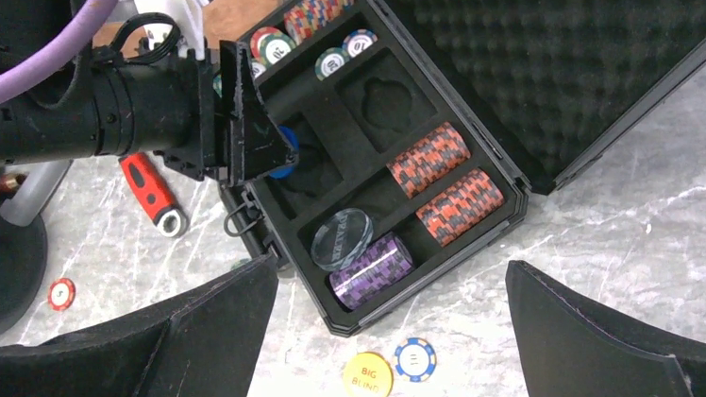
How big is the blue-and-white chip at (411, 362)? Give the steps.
Actual span ≈ 4.2 cm
Edges: (399, 375), (430, 344)
Apparent span = √((430 − 399)² + (375 − 344)²) = 44 px
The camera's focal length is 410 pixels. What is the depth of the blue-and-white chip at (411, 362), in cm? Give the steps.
Distance = focal length × actual span / apparent span = 410 × 4.2 / 44 = 39.1 cm
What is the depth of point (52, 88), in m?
0.212
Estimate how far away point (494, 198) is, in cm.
33.9
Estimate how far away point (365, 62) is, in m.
0.405
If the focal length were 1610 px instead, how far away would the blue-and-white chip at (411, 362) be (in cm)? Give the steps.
Distance = focal length × actual span / apparent span = 1610 × 4.2 / 44 = 153.7 cm
